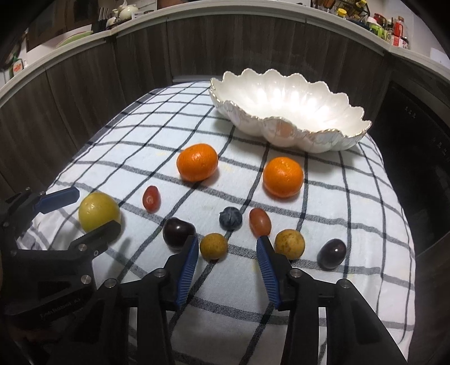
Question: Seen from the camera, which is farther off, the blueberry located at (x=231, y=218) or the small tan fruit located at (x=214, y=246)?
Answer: the blueberry

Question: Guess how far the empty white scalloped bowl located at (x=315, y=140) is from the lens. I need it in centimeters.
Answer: 17.6 centimeters

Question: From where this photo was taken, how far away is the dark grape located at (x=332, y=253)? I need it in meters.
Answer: 0.122 meters

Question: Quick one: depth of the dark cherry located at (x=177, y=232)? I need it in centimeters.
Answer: 13.4 centimeters

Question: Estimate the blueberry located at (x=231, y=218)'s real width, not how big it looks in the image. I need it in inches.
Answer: 0.9 inches

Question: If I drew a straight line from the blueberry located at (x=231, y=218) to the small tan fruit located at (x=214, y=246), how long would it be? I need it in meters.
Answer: 0.032 meters

